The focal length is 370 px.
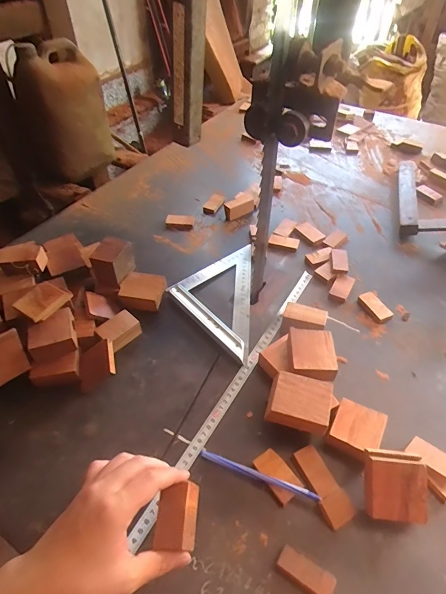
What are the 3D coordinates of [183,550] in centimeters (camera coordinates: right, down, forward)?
(-3.5, 22.3, 33.0)

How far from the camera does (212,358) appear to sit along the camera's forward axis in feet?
1.753

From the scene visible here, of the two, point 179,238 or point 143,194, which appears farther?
point 143,194

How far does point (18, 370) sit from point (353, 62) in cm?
259.6

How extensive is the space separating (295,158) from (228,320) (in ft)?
1.823

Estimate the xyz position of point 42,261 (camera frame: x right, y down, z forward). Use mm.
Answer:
(-279, -55, 579)

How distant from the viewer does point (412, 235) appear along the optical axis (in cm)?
71.9

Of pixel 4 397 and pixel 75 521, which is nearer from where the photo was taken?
pixel 75 521

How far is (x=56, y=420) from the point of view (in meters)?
0.473

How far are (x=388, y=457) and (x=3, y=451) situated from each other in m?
0.440

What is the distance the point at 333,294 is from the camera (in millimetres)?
613

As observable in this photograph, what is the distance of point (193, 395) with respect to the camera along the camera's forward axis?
1.631 feet

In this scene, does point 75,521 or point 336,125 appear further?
point 336,125

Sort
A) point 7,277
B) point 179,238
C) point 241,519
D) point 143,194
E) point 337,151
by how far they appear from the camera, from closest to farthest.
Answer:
1. point 241,519
2. point 7,277
3. point 179,238
4. point 143,194
5. point 337,151

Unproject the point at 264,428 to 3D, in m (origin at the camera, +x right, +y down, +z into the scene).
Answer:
(0.052, 0.164, 0.466)

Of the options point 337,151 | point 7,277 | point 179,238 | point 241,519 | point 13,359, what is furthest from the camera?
point 337,151

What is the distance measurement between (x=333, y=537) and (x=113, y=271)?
0.437 m

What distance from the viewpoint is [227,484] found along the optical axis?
0.424 metres

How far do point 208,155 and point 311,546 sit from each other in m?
0.855

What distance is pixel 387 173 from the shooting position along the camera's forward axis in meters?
0.884

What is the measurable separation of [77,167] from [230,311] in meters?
0.589

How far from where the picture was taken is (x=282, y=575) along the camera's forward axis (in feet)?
1.200

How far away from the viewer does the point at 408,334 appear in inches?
22.20
